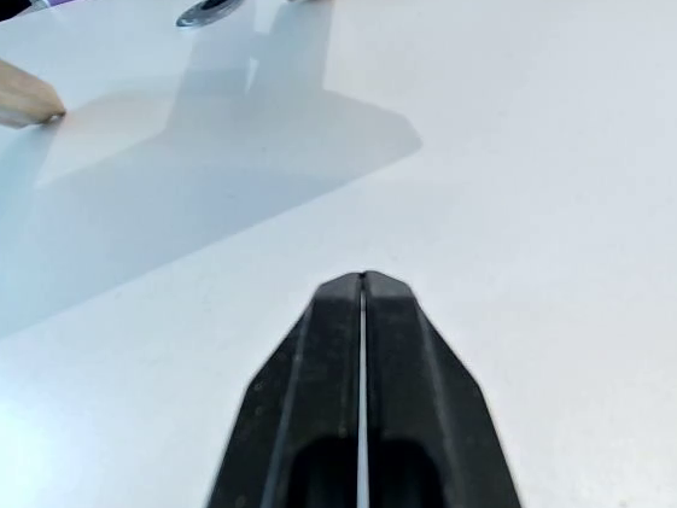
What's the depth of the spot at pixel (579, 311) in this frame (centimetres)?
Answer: 9.7
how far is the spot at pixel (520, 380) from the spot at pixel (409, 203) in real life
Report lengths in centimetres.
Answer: 7.0
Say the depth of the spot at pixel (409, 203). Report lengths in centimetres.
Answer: 13.4
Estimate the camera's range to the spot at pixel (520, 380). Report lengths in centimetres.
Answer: 9.0
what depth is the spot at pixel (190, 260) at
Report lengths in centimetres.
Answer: 14.6
